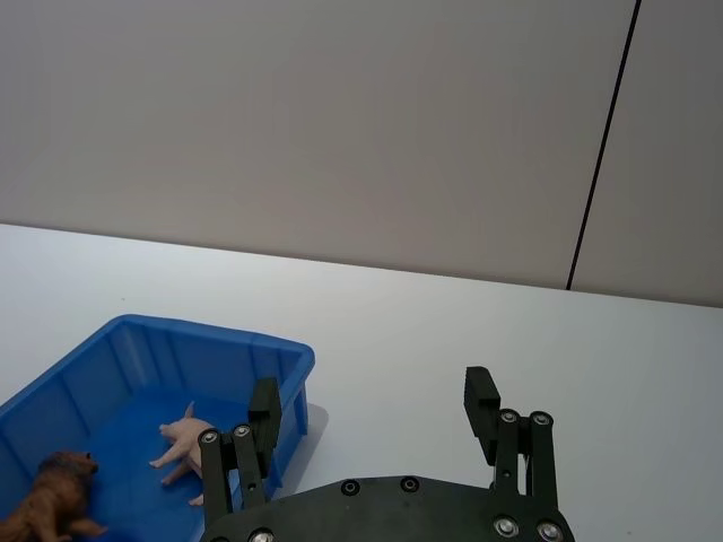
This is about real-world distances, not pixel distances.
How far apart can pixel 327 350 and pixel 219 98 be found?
1.051ft

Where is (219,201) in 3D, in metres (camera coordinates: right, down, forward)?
(-0.186, -0.093, 0.590)

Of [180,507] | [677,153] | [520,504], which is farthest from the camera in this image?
[677,153]

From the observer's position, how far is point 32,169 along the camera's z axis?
64.3 centimetres

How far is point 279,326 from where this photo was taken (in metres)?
0.470

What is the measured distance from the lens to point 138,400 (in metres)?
0.376

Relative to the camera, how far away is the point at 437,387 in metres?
0.391

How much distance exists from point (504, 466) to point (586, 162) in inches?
16.04

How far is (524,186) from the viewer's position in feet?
1.577

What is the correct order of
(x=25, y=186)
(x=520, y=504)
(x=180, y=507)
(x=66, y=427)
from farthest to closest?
(x=25, y=186) → (x=66, y=427) → (x=180, y=507) → (x=520, y=504)

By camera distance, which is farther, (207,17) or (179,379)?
(207,17)

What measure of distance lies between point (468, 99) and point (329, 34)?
0.158 m

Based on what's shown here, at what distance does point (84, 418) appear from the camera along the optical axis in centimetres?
33.5

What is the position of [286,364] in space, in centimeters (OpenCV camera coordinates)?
(-5.5, 7.0, 33.5)

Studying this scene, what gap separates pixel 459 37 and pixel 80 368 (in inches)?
17.23

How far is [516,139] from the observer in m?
0.458

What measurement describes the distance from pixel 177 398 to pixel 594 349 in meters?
0.388

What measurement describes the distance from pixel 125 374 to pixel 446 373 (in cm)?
28.0

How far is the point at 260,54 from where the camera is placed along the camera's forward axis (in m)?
0.482

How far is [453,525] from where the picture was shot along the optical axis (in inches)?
4.16

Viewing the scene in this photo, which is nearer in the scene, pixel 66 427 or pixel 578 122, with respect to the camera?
pixel 66 427

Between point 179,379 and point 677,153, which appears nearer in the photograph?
point 179,379

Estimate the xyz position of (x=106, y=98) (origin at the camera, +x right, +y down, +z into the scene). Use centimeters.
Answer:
(-31.8, -21.8, 55.5)
